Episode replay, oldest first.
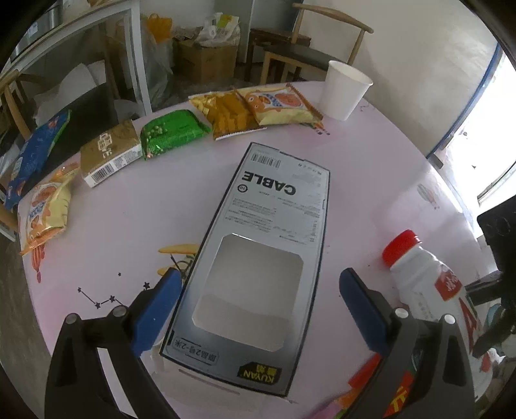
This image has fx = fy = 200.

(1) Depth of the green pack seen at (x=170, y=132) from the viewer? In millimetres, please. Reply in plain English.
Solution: Depth: 183 millimetres.
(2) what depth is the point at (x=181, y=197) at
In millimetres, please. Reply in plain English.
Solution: About 170 millimetres.
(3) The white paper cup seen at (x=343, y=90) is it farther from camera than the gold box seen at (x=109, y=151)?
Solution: Yes.
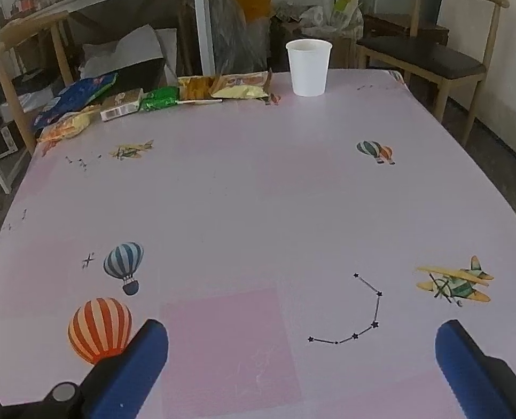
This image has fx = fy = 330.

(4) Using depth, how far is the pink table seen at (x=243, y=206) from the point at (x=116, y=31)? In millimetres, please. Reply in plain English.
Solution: I get 2008 millimetres.
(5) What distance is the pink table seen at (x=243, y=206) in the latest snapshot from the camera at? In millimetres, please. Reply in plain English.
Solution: That's 331 millimetres.
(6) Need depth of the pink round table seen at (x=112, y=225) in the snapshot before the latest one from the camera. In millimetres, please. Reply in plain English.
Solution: It's about 146 millimetres away.
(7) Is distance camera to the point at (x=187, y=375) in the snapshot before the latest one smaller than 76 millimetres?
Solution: No.
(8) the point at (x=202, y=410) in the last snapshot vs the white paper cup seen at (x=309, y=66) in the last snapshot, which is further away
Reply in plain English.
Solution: I think the white paper cup seen at (x=309, y=66) in the last snapshot.
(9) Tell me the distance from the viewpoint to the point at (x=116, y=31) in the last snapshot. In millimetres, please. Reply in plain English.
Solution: 1723 millimetres from the camera.
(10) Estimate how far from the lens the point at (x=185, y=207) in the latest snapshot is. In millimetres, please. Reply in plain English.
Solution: I'd say 340 millimetres.
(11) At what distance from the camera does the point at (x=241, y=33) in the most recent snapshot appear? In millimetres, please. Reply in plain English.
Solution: Looks like 1590 millimetres.
